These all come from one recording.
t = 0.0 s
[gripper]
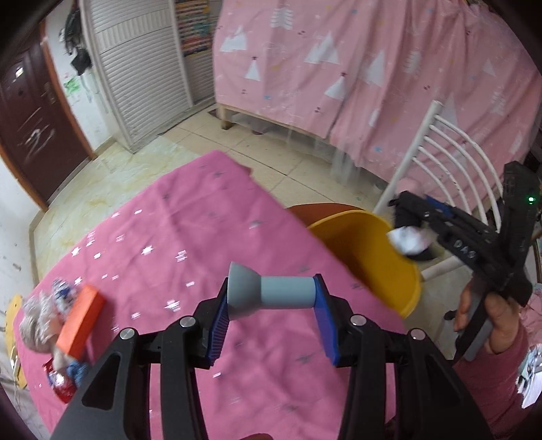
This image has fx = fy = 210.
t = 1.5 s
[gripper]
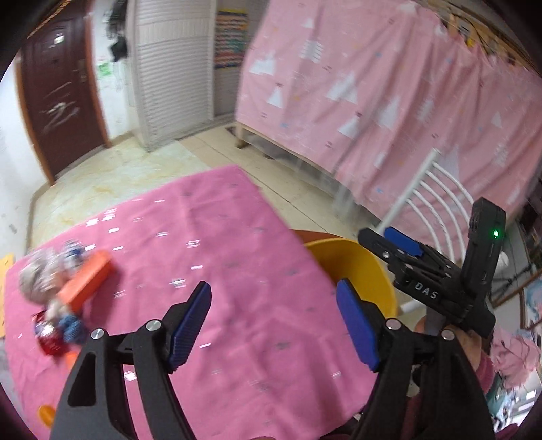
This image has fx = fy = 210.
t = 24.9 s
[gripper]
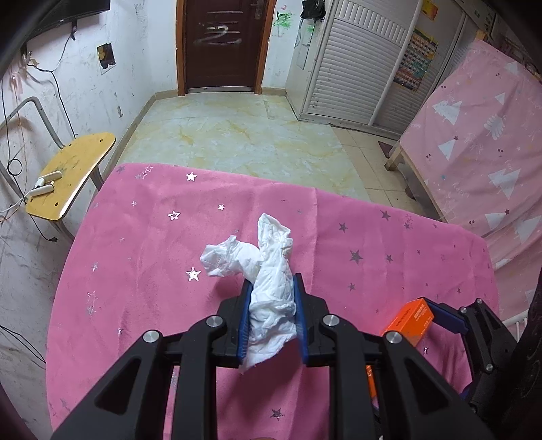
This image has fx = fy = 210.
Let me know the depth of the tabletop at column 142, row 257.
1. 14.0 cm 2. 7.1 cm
1
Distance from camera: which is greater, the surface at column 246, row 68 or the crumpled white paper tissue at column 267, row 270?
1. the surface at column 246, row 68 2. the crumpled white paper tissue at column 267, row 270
1
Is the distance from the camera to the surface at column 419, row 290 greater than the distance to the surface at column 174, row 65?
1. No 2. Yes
1
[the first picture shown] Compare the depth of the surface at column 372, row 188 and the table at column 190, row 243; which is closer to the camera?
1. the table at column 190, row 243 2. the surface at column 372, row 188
1
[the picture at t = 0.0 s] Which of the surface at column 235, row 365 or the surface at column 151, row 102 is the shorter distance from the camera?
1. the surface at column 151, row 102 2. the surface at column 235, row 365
2
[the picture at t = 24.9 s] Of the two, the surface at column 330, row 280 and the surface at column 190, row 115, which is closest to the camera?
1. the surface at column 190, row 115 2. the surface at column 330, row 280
2
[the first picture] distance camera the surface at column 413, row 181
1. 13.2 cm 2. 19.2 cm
2
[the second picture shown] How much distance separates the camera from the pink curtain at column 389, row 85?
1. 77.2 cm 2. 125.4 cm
1
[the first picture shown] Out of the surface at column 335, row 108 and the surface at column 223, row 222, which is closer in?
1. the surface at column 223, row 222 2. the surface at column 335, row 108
1
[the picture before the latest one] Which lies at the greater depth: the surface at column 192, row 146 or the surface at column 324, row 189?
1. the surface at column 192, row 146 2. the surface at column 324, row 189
1
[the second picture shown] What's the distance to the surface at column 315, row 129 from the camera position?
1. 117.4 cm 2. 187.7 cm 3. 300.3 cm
1
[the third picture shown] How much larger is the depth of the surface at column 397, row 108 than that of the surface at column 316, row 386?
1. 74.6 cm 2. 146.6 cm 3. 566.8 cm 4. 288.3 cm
2
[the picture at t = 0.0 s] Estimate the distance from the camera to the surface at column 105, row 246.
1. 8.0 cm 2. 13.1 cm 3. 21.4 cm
3
